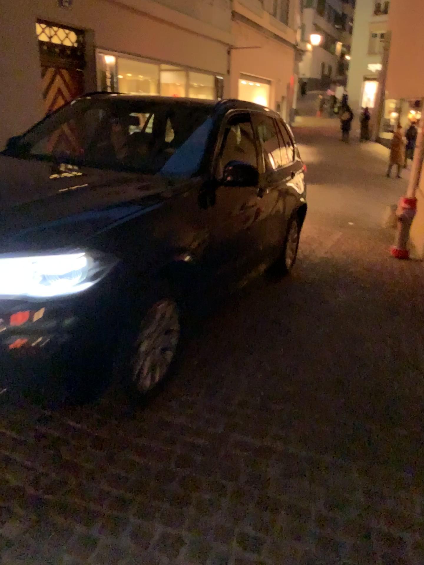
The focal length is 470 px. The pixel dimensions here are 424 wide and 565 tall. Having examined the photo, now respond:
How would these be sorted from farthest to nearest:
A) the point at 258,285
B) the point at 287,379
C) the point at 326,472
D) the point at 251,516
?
1. the point at 258,285
2. the point at 287,379
3. the point at 326,472
4. the point at 251,516

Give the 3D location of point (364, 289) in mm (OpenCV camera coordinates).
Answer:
(1488, 125, 4520)

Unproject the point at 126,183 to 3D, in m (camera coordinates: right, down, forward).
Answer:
(-0.48, -0.53, 2.62)

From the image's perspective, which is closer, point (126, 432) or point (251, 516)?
point (251, 516)

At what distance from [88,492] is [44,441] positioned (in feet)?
1.35

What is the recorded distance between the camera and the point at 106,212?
223cm

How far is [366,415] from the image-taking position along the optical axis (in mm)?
2385

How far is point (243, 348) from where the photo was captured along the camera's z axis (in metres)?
3.22

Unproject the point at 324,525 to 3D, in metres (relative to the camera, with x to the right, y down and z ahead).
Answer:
(0.41, 0.90, 1.69)

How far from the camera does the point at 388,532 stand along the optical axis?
5.42ft

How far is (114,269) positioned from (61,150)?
1.70m

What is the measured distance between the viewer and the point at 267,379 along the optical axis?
2.79m

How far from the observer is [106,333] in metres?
2.09

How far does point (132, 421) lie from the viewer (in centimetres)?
237

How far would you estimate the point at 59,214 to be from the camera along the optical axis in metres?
2.18

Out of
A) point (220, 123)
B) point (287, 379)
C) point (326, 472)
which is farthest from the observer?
point (220, 123)

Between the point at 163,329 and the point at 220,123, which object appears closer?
the point at 163,329

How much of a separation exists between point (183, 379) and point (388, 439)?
3.87 ft

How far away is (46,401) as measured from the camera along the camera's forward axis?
2418mm

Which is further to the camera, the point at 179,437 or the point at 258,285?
the point at 258,285

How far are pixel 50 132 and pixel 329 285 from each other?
291cm

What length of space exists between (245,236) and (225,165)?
585 mm

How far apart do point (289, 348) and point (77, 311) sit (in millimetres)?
1702
